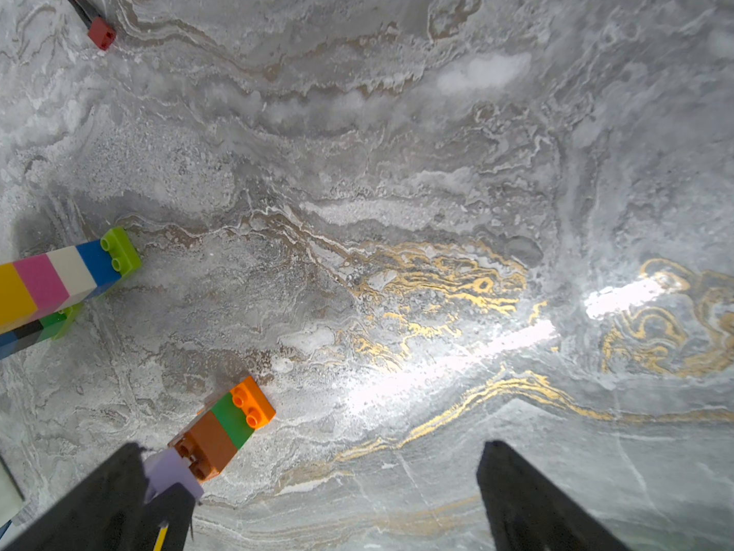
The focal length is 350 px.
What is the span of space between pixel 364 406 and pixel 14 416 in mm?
516

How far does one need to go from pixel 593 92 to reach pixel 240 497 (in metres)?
0.336

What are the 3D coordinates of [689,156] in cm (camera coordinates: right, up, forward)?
(11.1, 3.9, 13.8)

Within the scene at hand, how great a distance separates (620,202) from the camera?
14.8 cm

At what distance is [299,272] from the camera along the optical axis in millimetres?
201

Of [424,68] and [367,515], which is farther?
[367,515]

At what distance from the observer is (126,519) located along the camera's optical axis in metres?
0.079

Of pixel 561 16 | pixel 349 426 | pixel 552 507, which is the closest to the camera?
pixel 552 507

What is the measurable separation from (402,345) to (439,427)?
4.8 cm

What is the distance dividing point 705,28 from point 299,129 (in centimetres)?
15.2

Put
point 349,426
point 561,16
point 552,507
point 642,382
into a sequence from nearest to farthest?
point 552,507, point 561,16, point 642,382, point 349,426

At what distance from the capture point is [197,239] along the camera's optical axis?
0.218 meters

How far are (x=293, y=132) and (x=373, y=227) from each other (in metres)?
0.062

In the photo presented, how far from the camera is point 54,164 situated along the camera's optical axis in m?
0.242

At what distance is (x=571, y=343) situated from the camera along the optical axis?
16.9cm

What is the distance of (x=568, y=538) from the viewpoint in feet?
0.238

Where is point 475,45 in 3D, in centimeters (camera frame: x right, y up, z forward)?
(4.2, 8.6, 14.5)

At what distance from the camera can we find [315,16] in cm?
15.8

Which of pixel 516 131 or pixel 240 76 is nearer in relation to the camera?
pixel 516 131

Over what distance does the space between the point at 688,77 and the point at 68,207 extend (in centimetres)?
37.3

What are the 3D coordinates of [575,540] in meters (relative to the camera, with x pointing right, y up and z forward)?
(0.037, -0.045, 0.071)

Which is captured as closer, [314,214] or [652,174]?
[652,174]

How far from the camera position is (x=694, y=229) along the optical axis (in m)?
0.145
